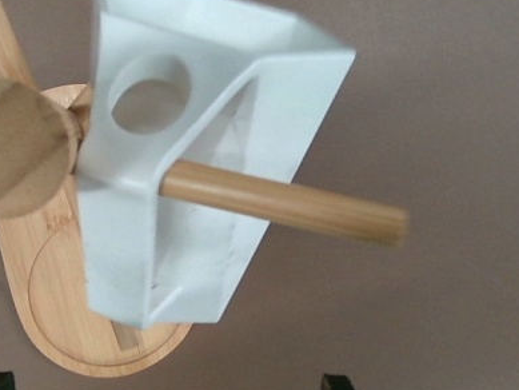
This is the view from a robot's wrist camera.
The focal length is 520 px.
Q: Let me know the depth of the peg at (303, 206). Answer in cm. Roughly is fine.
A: Approx. 11 cm
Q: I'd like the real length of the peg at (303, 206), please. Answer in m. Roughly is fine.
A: Approx. 0.05 m
